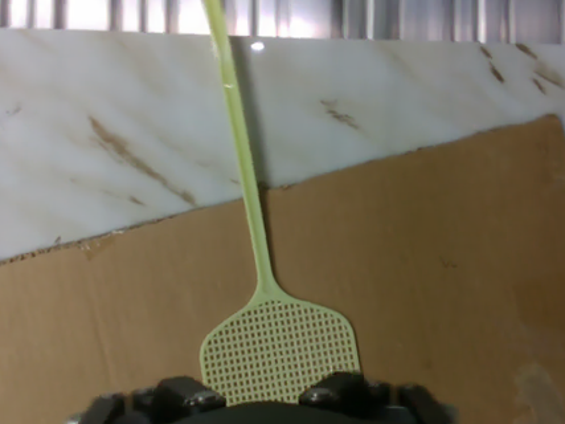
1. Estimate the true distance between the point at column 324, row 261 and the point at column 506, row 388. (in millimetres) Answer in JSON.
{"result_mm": 153}
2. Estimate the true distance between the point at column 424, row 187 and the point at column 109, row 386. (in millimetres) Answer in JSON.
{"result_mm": 261}
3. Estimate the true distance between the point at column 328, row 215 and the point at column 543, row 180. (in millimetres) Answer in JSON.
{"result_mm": 153}
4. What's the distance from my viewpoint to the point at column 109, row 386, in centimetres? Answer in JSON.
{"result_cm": 41}
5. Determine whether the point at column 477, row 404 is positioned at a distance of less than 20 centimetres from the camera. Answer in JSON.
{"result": false}
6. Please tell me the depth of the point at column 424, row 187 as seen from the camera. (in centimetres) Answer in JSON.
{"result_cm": 43}
